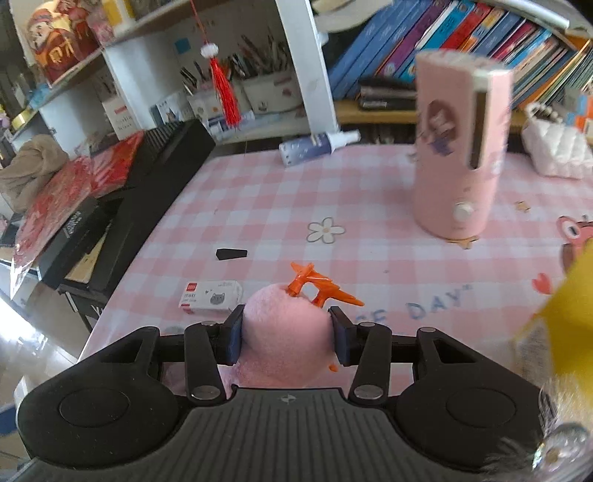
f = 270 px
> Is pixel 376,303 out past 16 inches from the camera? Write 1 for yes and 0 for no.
0
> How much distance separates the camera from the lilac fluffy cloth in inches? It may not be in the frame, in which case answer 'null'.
null
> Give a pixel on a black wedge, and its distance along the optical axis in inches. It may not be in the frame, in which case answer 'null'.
232,254, 11.5 inches
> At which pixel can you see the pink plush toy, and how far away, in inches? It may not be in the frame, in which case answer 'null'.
285,326, 4.2 inches
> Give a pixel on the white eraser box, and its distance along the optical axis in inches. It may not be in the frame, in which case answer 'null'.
211,297, 9.6 inches
